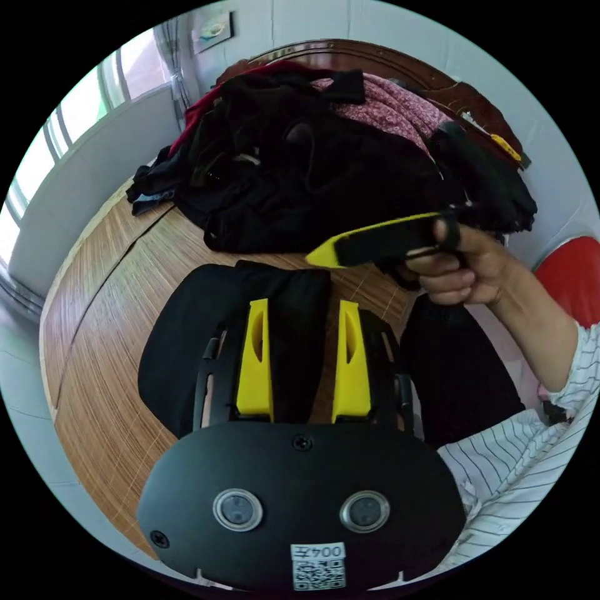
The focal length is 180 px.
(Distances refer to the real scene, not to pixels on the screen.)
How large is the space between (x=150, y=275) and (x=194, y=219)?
7.94 inches

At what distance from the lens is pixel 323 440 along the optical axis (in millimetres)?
46

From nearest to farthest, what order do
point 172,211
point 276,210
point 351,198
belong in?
point 351,198, point 276,210, point 172,211

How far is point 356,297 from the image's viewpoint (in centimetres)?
33.4

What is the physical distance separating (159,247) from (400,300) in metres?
0.645

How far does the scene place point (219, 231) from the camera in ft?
1.235

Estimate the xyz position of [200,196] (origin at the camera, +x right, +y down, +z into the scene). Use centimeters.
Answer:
(-32.2, -33.9, 43.3)

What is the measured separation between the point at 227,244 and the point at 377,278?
0.343 metres

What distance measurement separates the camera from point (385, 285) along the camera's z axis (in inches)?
13.55

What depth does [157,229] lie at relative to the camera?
1.398 ft

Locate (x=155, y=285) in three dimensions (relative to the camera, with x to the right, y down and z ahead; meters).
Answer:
(-0.376, -0.049, 0.355)

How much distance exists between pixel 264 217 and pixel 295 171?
127mm

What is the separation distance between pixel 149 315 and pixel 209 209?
0.323m

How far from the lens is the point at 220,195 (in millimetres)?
414

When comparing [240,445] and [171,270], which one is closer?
[240,445]

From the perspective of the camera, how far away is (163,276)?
0.363 metres

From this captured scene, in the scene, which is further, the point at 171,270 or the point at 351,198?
the point at 171,270

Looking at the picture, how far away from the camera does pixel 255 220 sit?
37.0cm

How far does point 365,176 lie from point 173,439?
607 mm

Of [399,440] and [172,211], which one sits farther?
[172,211]

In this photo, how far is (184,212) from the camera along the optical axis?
17.28 inches

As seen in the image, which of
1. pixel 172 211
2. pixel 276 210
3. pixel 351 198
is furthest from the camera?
pixel 172 211

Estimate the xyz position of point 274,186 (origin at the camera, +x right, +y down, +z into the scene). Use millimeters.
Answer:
(-74, -297, 381)
